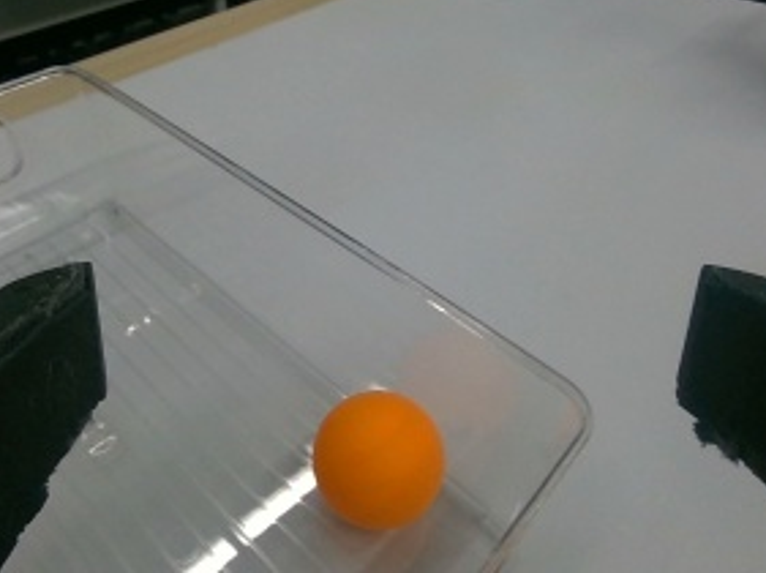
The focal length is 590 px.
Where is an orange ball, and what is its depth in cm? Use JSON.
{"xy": [380, 459], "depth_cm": 16.9}
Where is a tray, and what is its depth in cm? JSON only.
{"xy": [263, 320], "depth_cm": 26.3}
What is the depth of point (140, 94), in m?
0.43
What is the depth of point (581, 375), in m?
0.24
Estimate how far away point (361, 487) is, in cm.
16.8
